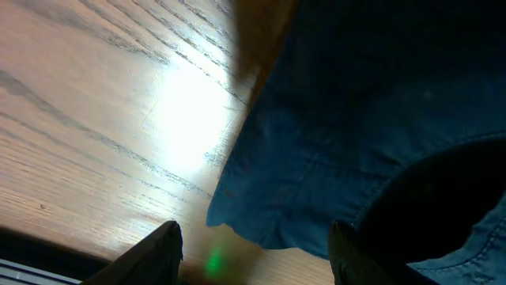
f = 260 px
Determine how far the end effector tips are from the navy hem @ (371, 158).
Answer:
8.9 cm
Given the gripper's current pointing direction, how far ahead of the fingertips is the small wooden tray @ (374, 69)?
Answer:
I don't see the small wooden tray anywhere in the frame.
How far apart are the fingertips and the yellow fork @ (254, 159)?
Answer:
No yellow fork in view, so I can't say.
